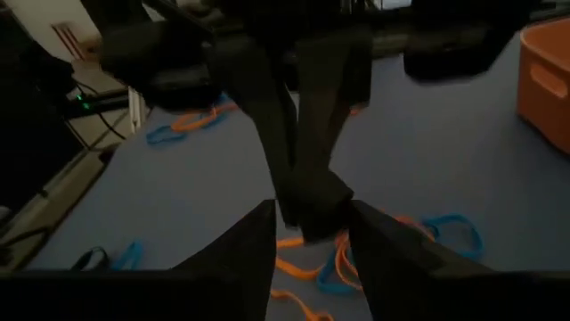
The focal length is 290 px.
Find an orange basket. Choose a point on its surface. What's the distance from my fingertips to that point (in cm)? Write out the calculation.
Where the fingertips would meet: at (315, 211), depth ≈ 10.9 cm
Orange basket: at (537, 74), depth ≈ 25.7 cm
Forward = object depth - fingertip depth = 25.7 - 10.9 = 14.8 cm
Right of the fingertips ≈ 21.3 cm
Down from the fingertips ≈ -9.7 cm
Total distance = sqrt(forward^2 + right^2 + down^2) = sqrt(14.8^2 + 21.3^2 + (-9.7)^2) = 27.7 cm
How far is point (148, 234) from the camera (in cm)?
30.1
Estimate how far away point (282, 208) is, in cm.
11.9
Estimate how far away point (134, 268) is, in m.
0.270
